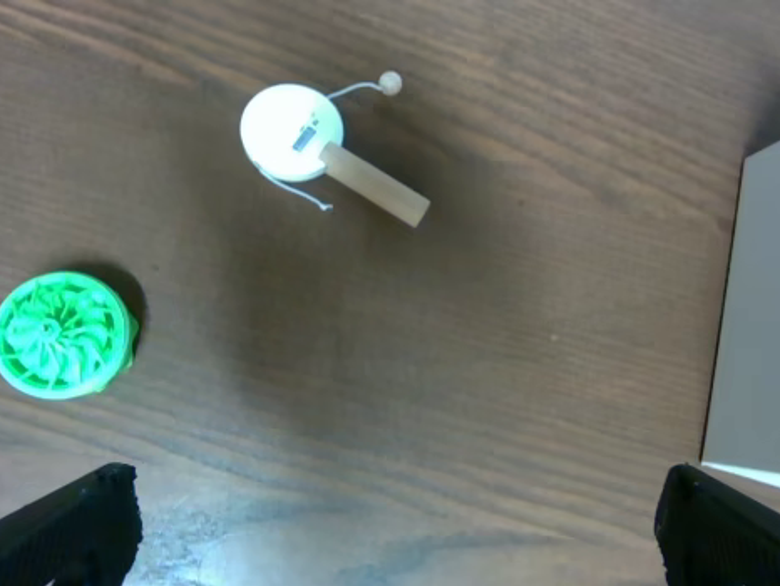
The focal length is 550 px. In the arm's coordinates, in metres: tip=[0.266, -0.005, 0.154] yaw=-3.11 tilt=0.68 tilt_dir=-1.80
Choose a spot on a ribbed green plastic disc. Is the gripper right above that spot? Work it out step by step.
Ribbed green plastic disc: at (64, 325)
Going straight down, the gripper lands at: (315, 444)
Gap right in the image ≈ -0.105 m
Gap up in the image ≈ 0.048 m
Image right, in the arm's axes = (cos(yaw), sin(yaw)) = (cos(-3.11), sin(-3.11)) = (-1.000, -0.032)
Image up, in the arm's axes = (-sin(yaw), cos(yaw)) = (0.032, -1.000)
Move = gap right * image right + gap up * image up = -0.105 * (-1.000, -0.032) + 0.048 * (0.032, -1.000) = (0.107, -0.045) m
New position = tip + move = (0.266, -0.005) + (0.107, -0.045) = (0.373, -0.050) m
Length of the move = sqrt(0.107^2 + (-0.045)^2) = 0.116 m
Lined up (within 0.02 m)? 0.116 >= 0.02, so no
